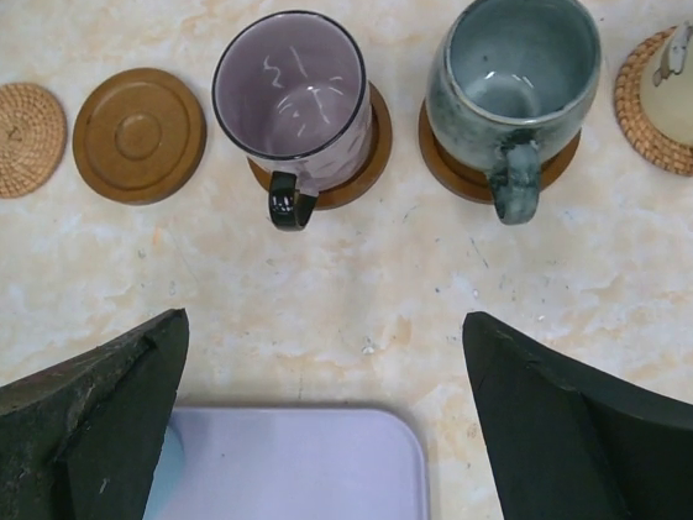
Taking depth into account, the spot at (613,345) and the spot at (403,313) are 14 cm apart.
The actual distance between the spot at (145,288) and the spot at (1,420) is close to 32 cm.
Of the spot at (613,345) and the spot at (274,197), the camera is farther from the spot at (613,345).
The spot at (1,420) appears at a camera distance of 7 cm.
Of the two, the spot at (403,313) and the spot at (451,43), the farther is the spot at (403,313).
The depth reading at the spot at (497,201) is 30 cm.
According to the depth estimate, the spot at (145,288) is 37 cm from the camera.
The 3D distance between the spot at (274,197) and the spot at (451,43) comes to 13 cm.
